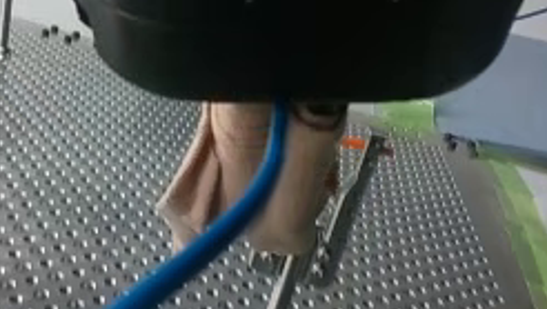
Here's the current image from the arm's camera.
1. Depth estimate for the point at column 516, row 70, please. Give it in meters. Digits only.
1.141
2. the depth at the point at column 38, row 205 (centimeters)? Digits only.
45.3
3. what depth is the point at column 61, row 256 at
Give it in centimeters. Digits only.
40.5
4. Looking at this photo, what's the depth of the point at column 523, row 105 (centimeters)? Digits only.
100.9
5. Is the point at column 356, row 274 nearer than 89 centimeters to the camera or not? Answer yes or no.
yes
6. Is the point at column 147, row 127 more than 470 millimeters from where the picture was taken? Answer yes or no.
yes
